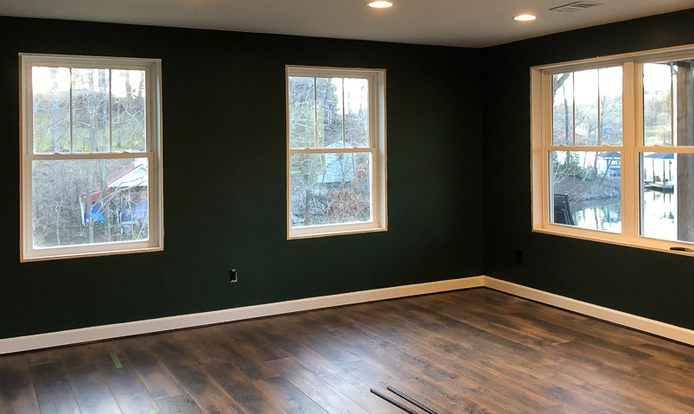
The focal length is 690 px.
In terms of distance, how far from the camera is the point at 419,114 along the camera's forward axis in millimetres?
6400

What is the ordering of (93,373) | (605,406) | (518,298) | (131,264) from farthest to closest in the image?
(518,298) → (131,264) → (93,373) → (605,406)

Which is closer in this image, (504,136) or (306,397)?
(306,397)

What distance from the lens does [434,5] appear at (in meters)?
4.51

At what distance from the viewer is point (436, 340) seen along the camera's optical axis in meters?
4.95

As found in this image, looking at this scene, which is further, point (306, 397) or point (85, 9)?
point (85, 9)

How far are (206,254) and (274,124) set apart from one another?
1.20 meters

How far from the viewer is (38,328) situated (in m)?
4.96

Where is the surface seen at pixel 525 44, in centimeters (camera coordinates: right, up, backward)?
(157, 143, -609)

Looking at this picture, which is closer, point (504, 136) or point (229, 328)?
point (229, 328)

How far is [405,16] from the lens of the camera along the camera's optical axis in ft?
16.1

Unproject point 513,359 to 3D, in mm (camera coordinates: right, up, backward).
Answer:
(1088, -992, -4480)

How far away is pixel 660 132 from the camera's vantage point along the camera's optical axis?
16.5 feet

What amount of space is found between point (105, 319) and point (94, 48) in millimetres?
1982

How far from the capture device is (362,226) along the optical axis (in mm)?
6247

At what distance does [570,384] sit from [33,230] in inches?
150

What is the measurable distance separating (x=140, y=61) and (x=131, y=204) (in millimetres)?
1085

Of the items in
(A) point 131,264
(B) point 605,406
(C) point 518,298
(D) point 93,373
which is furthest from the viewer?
(C) point 518,298

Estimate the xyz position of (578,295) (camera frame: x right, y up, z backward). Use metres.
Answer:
(1.92, -0.73, -5.67)

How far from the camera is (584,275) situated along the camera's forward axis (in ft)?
18.4

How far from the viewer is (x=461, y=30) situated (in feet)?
18.2

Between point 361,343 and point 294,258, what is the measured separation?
1.22m

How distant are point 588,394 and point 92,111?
12.9 ft
